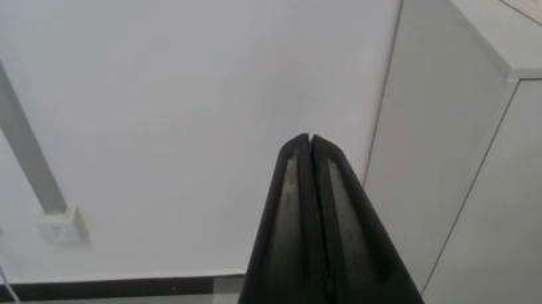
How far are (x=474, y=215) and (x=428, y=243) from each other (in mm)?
93

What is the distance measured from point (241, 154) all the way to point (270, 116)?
0.307ft

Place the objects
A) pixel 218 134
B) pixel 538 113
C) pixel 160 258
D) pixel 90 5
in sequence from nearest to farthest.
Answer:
pixel 538 113, pixel 90 5, pixel 218 134, pixel 160 258

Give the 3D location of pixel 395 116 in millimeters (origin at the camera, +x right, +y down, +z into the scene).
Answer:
(179, -51, 628)

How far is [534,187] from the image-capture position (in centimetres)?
42.2

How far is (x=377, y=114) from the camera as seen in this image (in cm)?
70.6

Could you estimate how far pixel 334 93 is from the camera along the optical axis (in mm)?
676

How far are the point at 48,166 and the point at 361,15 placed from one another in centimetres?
56.1

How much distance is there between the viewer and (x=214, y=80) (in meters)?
0.648

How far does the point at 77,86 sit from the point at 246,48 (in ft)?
0.834

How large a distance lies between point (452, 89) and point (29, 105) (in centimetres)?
58.7

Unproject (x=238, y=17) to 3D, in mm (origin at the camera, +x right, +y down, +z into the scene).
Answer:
(-43, -178, 588)

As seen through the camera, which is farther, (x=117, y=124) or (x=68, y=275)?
(x=68, y=275)

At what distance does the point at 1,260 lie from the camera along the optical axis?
906mm

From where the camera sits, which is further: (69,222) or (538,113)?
(69,222)

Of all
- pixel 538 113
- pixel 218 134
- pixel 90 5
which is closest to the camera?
pixel 538 113

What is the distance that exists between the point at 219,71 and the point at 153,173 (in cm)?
23.7

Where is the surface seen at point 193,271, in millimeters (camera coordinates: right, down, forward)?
(-174, 267, 964)

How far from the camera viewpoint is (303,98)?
2.224ft

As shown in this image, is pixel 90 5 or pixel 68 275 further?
pixel 68 275

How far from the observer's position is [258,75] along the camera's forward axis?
2.122ft

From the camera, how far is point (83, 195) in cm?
78.9

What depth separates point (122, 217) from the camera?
83.4 centimetres
